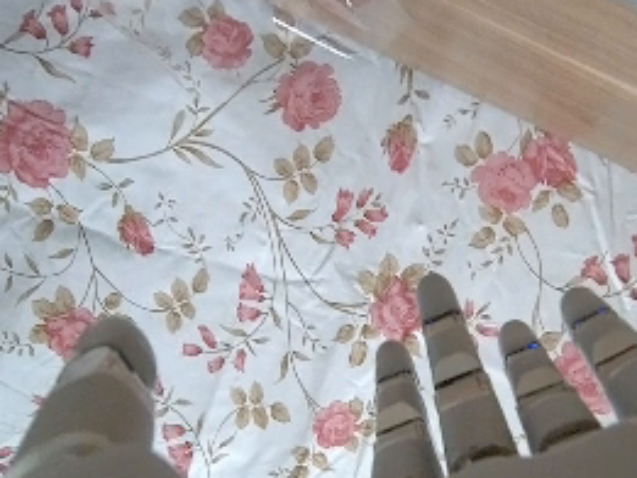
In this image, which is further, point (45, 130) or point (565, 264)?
point (45, 130)

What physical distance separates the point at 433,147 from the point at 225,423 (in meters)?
0.344

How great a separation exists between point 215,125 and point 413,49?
0.678ft

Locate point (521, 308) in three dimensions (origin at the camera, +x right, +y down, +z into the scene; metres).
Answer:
(0.206, 0.064, 0.522)

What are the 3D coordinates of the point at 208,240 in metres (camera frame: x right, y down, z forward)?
(-0.109, 0.005, 0.588)

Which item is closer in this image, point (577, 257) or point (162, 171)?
point (577, 257)

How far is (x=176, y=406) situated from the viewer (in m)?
0.598

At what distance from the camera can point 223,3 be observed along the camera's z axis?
22.62 inches

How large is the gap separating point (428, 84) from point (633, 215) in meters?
0.234

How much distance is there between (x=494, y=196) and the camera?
1.733 ft

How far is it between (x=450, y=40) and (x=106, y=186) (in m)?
0.370

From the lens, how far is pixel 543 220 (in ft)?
1.703

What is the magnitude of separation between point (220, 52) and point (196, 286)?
21.4 cm

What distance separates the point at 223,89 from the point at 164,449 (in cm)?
35.5

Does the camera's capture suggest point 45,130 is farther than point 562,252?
Yes

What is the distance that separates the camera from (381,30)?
47.1 cm

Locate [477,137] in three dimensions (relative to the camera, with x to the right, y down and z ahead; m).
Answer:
(0.158, -0.090, 0.533)

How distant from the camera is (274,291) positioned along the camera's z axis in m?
0.573

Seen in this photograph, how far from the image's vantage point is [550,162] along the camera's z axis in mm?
518

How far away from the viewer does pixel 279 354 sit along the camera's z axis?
1.880 feet

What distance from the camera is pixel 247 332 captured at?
0.583 meters
